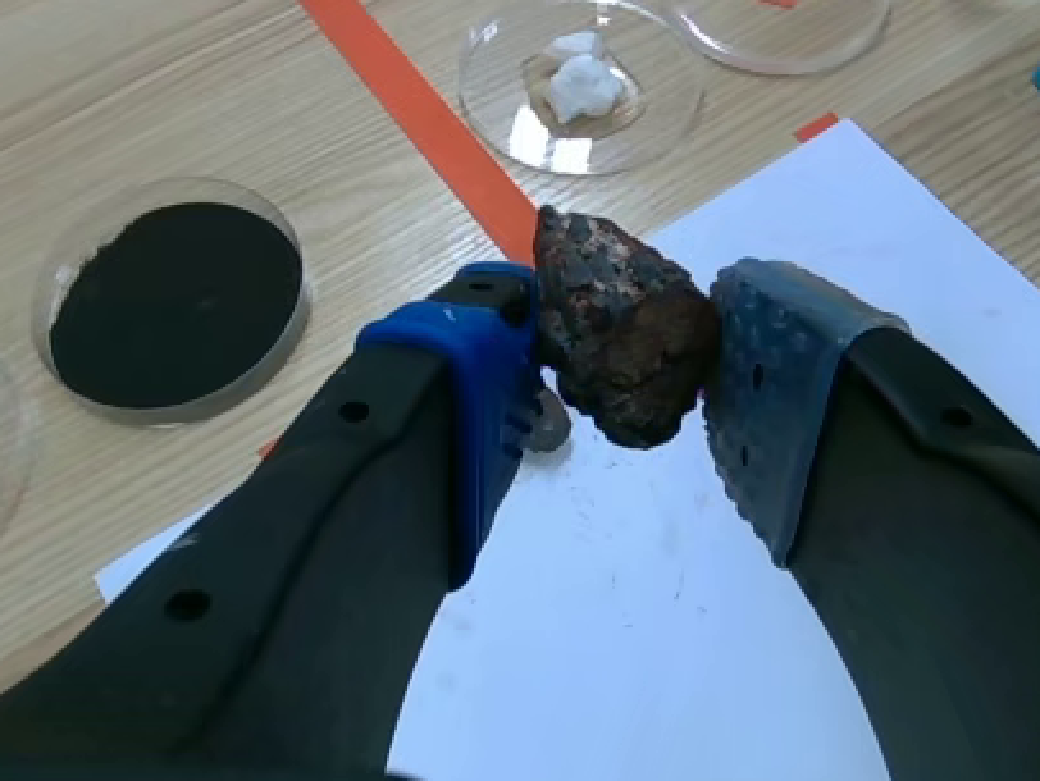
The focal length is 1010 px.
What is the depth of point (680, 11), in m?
0.400
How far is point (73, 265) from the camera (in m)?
0.338
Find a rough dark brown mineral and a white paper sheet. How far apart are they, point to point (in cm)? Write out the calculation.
Rough dark brown mineral: at (621, 326), depth ~ 13.5 cm
White paper sheet: at (736, 690), depth ~ 27.0 cm
Offset across the image ~ 10.7 cm
Depth offset = 27.0 - 13.5 = 13.5 cm
Total distance = sqrt(offset across the image**2 + depth offset**2) = sqrt(10.7**2 + 13.5**2) = 17.2 cm
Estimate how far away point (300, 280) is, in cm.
33.1
